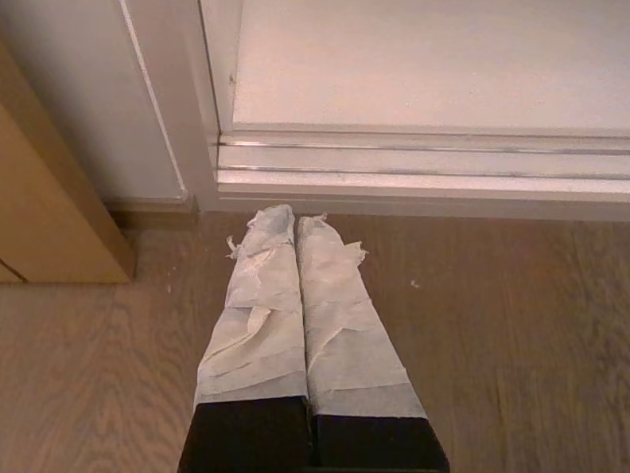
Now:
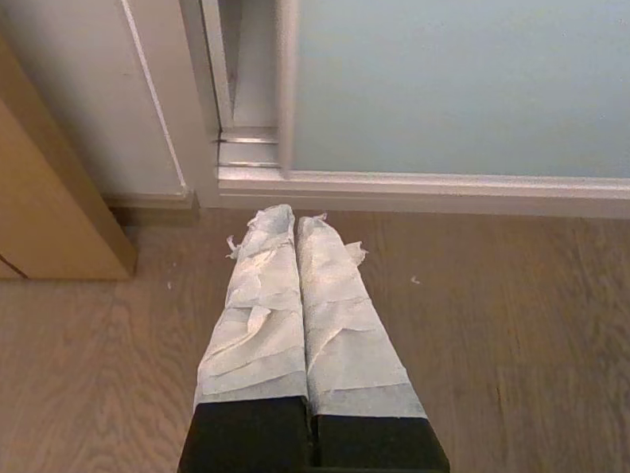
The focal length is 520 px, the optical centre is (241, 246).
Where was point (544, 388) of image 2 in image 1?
[543, 391]
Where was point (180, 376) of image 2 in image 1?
[180, 379]
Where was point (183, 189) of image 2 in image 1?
[182, 192]
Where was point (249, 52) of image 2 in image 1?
[248, 55]
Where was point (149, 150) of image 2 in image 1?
[149, 154]
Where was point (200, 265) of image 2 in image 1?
[200, 268]
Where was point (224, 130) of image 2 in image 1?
[223, 133]
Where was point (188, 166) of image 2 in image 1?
[187, 169]
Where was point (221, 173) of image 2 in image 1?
[220, 176]
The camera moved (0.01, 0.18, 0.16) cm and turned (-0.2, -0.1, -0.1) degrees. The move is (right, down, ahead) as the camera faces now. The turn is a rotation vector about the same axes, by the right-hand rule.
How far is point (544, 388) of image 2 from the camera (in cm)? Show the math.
Match in image 1: (543, 391)
Lens distortion: small
Without the rotation = (543, 391) rotated by (0.2, 0.1, 0.1) degrees = (544, 390)
Disparity in y = 390 - 388 = 2 px, too small to triangulate
Estimated depth ~ 67.6 cm
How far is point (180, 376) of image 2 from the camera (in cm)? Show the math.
Match in image 1: (180, 379)
Lens distortion: small
Without the rotation = (180, 379) rotated by (0.2, 0.1, 0.1) degrees = (181, 377)
Disparity in x = 181 - 180 = 1 px, too small to triangulate
Estimated depth ~ 70.7 cm
